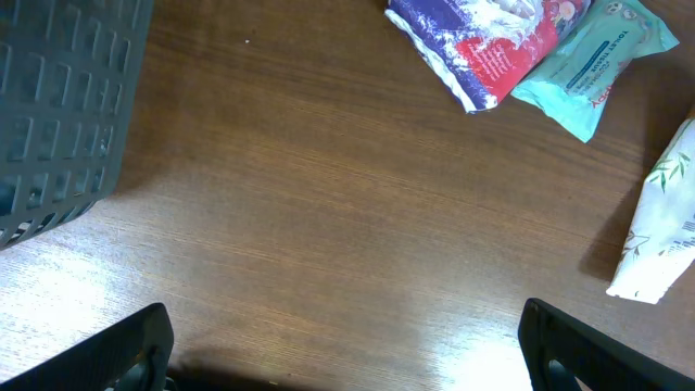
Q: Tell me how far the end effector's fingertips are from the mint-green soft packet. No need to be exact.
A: It measures 14 inches.
